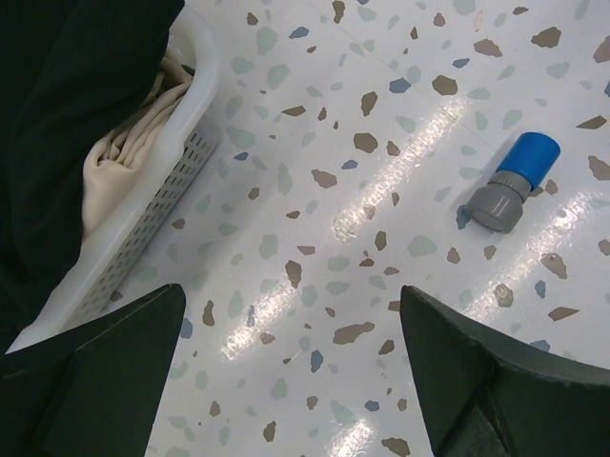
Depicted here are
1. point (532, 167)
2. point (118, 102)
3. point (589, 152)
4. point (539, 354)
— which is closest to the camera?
point (539, 354)

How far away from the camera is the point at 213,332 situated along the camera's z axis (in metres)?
0.28

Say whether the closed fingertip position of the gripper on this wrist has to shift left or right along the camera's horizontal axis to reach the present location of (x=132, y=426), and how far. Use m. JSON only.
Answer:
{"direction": "left", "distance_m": 0.042}

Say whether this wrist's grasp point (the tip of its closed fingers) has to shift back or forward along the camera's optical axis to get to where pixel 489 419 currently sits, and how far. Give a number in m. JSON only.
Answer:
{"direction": "back", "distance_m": 0.072}

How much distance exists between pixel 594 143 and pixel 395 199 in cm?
14.0

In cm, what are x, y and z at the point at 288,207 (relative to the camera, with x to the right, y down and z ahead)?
(-1.7, -1.9, 28.3)

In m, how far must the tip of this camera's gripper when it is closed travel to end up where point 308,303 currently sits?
0.13

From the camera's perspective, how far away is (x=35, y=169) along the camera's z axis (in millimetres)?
161

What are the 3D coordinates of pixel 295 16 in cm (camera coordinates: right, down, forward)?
(-1.2, -17.3, 29.6)

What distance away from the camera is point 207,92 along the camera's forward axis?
187mm

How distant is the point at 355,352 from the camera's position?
0.26 metres

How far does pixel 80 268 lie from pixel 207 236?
11.6 cm

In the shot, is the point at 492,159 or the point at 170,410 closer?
the point at 492,159

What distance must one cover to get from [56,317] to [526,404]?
0.21 m

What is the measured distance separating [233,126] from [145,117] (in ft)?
0.37

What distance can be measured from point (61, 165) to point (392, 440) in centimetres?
25.8

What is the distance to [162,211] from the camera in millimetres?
273

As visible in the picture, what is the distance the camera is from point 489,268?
0.838ft

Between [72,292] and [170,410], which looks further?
[170,410]

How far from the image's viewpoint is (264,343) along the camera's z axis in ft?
0.91

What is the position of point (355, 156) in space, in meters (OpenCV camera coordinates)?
(0.033, -0.056, 0.278)

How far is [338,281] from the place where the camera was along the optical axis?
0.27 meters

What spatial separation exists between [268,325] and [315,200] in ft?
0.33

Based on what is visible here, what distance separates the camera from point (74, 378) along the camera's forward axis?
0.254ft

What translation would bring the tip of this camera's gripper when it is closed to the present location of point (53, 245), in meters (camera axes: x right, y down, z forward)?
(-0.111, -0.018, 0.022)

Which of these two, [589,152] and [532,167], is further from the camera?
[589,152]

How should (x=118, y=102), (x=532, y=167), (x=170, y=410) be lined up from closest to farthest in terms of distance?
(x=118, y=102) → (x=532, y=167) → (x=170, y=410)
